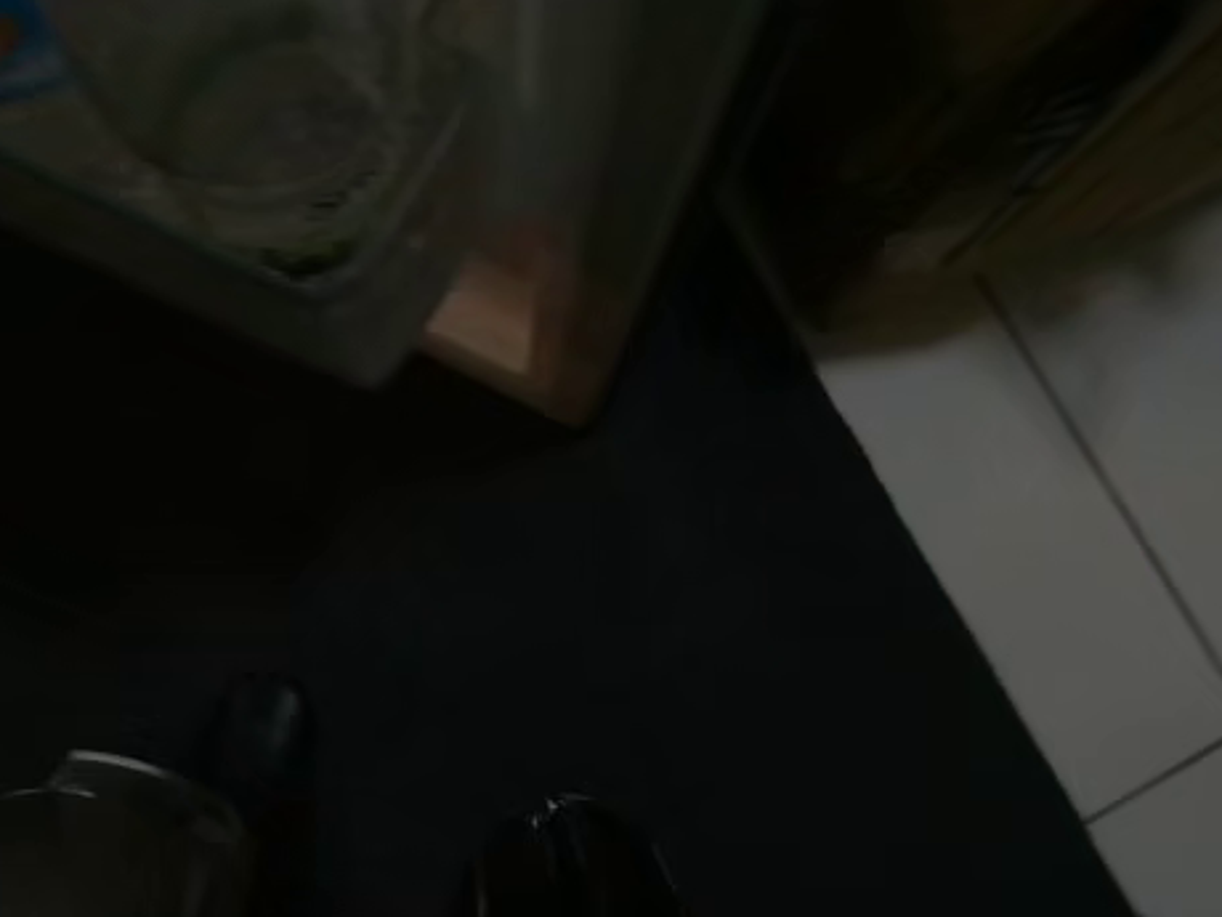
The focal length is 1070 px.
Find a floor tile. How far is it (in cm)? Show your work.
Location: (1077, 564)
Opposite edges: (948, 593), (1105, 498)
Size in the image = √((1105 − 948)² + (593 − 498)²) = 184 px
Real size ≈ 11.3 cm
Depth = focal length × real size ÷ size in the image = 1070 × 11.3 ÷ 184 = 65.7 cm
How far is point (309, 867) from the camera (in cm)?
60.6
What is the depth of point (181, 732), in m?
0.614
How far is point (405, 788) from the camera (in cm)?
61.0
